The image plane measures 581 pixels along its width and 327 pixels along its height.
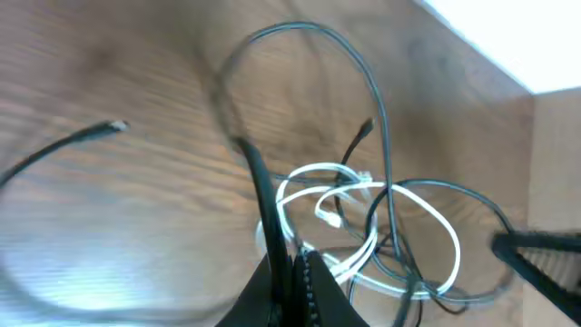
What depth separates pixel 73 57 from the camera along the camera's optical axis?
216mm

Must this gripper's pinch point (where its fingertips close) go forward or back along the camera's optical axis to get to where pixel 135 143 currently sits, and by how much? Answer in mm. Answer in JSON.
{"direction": "forward", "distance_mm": 145}

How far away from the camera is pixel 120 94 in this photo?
234mm

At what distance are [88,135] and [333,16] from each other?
29.9 centimetres

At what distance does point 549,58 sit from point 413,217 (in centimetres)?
48.7

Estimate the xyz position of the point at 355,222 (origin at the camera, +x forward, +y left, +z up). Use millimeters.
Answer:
(388, -83, -77)

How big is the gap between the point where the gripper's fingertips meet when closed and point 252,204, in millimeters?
211

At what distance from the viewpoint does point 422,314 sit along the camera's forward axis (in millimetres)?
480

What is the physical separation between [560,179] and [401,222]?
56.4 centimetres

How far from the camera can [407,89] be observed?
1.490 feet

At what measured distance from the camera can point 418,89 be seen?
1.543 feet

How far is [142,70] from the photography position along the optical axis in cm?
24.3

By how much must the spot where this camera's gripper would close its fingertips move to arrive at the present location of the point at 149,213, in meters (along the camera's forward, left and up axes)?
(0.151, 0.119, -0.008)

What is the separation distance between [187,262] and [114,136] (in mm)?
124

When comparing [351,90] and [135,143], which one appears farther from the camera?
[351,90]

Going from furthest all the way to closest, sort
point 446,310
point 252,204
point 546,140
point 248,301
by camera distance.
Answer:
point 546,140 → point 446,310 → point 252,204 → point 248,301

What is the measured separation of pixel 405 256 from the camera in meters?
0.45

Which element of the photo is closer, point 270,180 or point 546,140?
point 270,180

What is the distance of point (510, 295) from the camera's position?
2.269 ft

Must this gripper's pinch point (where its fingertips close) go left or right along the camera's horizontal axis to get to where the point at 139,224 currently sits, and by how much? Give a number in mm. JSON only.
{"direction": "left", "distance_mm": 125}

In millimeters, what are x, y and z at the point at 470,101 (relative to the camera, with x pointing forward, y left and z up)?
(574, -349, 123)

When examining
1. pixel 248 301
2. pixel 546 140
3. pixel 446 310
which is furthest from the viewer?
pixel 546 140

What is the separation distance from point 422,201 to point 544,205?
502mm

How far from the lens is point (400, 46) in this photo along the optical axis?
44.5cm

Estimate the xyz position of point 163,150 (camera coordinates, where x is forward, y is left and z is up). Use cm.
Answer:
(25.3, 11.1, 1.2)

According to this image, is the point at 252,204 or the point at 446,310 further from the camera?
the point at 446,310

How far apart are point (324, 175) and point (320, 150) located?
1.22 inches
